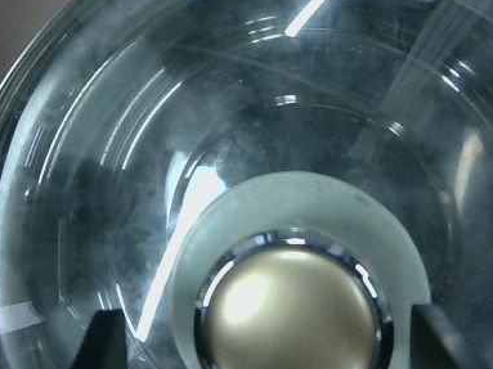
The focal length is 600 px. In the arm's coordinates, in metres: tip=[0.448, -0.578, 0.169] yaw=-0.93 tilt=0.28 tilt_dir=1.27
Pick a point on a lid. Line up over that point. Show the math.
Lid: at (364, 55)
Where the gripper would land: (265, 330)
Gap right in the picture ≈ 0.036 m
Gap up in the picture ≈ 0.093 m
Picture right, in the arm's axes = (cos(yaw), sin(yaw)) = (cos(-0.93), sin(-0.93)) = (0.598, -0.802)
Picture up, in the arm's axes = (-sin(yaw), cos(yaw)) = (0.802, 0.598)
Move = gap right · picture right + gap up · picture up = 0.036 · (0.598, -0.802) + 0.093 · (0.802, 0.598) = (0.096, 0.027) m
Goal = tip + move = (0.448, -0.578) + (0.096, 0.027) = (0.544, -0.551) m
Distance to move = √(0.096² + 0.027²) = 0.100 m
Lined up before moving (within 0.02 m)? 0.100 ≥ 0.02, so no
